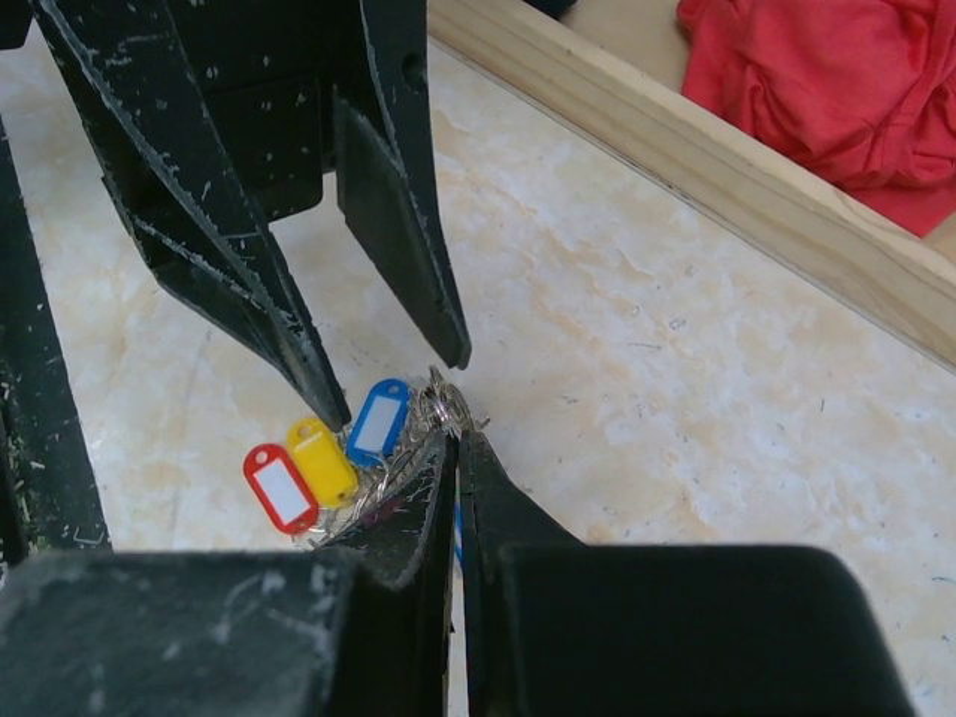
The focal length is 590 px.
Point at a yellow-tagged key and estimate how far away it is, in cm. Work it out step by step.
Position in the image: (317, 454)
Edges: (299, 421), (344, 504)
Size in the image = √((344 − 299)² + (504 − 421)²) = 94 px
Real size ≈ 4.7 cm
Depth = focal length × real size / size in the image = 590 × 4.7 / 94 = 29.5 cm
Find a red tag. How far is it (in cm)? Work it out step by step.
Position in the image: (280, 489)
Edges: (255, 447), (304, 529)
Size in the image = √((304 − 255)² + (529 − 447)²) = 96 px
Real size ≈ 4.7 cm
Depth = focal length × real size / size in the image = 590 × 4.7 / 96 = 28.9 cm
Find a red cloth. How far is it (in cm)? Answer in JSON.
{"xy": [841, 82], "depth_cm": 31.7}
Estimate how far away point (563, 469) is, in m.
0.298
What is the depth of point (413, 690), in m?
0.056
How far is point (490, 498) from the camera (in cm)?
9.7
